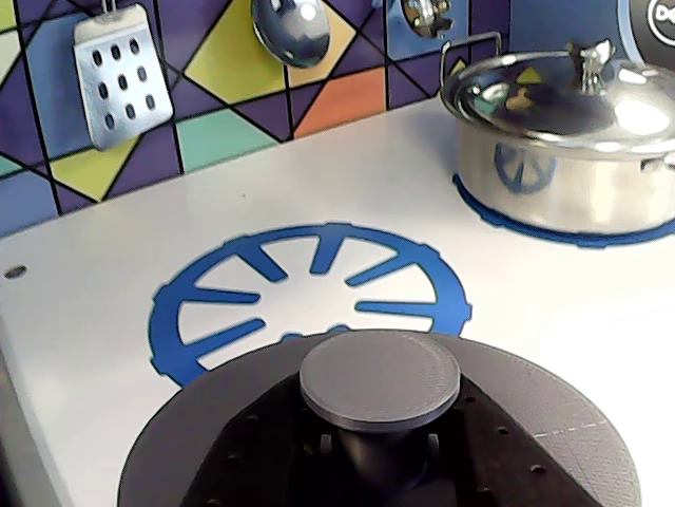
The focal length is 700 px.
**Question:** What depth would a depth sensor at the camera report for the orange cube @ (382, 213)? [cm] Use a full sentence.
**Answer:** This image doesn't seem to have an orange cube in it.

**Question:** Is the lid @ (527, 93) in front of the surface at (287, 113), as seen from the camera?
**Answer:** yep

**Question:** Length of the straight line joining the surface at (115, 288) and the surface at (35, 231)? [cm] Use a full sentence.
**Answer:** The actual distance between the surface at (115, 288) and the surface at (35, 231) is close to 6.9 cm.

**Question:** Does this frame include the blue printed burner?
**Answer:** yep

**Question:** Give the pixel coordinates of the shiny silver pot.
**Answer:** (570, 147)

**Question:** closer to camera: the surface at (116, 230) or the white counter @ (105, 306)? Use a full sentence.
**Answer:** Measured from the camera, the closer of the surface at (116, 230) and the white counter @ (105, 306) is the white counter @ (105, 306).

